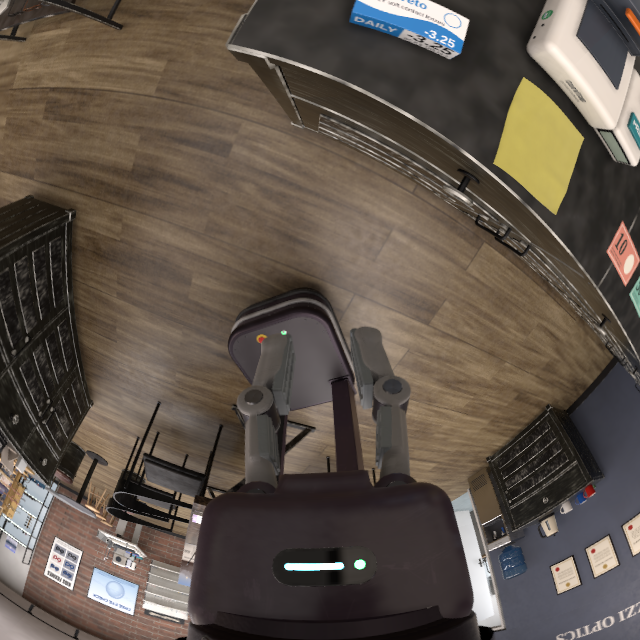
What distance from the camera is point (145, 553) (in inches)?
146.74

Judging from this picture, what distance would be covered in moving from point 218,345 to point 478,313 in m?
1.471

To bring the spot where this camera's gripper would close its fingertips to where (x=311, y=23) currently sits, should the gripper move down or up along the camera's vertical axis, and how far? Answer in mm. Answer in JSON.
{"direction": "up", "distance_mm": 306}

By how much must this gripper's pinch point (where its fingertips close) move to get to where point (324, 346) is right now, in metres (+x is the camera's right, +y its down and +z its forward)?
(0.018, 0.094, 1.063)

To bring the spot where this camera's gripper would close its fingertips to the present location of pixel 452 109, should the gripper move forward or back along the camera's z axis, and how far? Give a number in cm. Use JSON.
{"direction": "forward", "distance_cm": 9.7}

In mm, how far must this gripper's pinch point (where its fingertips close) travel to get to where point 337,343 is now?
1068

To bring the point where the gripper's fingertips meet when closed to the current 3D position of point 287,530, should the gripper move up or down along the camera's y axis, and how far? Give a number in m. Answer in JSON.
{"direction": "down", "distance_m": 0.024}

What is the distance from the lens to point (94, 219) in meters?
1.073

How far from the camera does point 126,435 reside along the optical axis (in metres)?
2.121

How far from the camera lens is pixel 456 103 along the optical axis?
0.695 feet

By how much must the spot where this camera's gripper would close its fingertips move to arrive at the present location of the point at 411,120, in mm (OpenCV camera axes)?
(94, -224, 115)

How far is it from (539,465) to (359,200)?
8.774ft

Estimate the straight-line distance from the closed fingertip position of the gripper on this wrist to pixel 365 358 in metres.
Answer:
0.021

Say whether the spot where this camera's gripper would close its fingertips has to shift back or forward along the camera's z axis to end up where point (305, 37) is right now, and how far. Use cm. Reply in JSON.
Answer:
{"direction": "forward", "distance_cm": 5.9}

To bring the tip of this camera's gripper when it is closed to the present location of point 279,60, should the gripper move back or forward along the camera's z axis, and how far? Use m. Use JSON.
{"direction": "forward", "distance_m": 0.076}

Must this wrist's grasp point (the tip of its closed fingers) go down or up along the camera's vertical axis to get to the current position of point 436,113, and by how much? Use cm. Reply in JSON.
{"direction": "up", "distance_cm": 22.9}

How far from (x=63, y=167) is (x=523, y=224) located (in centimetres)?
188.0

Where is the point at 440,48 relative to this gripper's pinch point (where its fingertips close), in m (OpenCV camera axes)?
(0.116, -0.281, 0.049)

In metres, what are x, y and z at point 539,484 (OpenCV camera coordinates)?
(1.972, 1.477, 1.704)

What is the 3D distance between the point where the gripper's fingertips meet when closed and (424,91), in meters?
0.284
